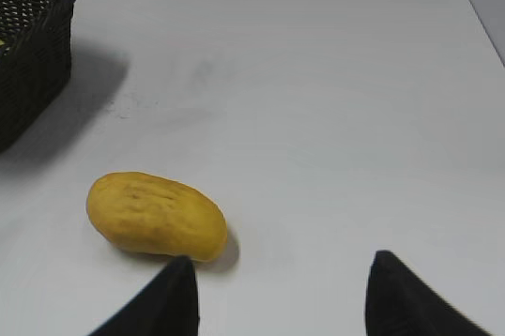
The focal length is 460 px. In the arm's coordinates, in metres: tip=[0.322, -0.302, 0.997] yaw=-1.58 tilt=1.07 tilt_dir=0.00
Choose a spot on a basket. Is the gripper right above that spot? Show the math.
Basket: pixel (39, 77)
Where the gripper would land: below the image
Gap right in the image ≈ -0.220 m
Gap up in the image ≈ 0.296 m
Image right, in the arm's axes = (cos(yaw), sin(yaw)) = (cos(-1.58), sin(-1.58)) = (-0.009, -1.000)
Image up, in the arm's axes = (-sin(yaw), cos(yaw)) = (1.000, -0.009)
Move = gap right * image right + gap up * image up = -0.220 * (-0.009, -1.000) + 0.296 * (1.000, -0.009) = (0.298, 0.217) m
New position = tip + move = (0.322, -0.302) + (0.298, 0.217) = (0.620, -0.085) m
Length of the move = sqrt(0.298^2 + 0.217^2) = 0.369 m
Lined up (within 0.02 m)? 0.369 >= 0.02, so no
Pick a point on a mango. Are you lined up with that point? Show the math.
Mango: pixel (146, 213)
Where the gripper would land: below the image
Gap right in the image ≈ -0.097 m
Gap up in the image ≈ 0.140 m
Image right, in the arm's axes = (cos(yaw), sin(yaw)) = (cos(-1.58), sin(-1.58)) = (-0.009, -1.000)
Image up, in the arm's axes = (-sin(yaw), cos(yaw)) = (1.000, -0.009)
Move = gap right * image right + gap up * image up = -0.097 * (-0.009, -1.000) + 0.140 * (1.000, -0.009) = (0.141, 0.096) m
New position = tip + move = (0.322, -0.302) + (0.141, 0.096) = (0.463, -0.206) m
Length of the move = sqrt(0.141^2 + 0.096^2) = 0.171 m
Lined up (within 0.02 m)? 0.171 >= 0.02, so no
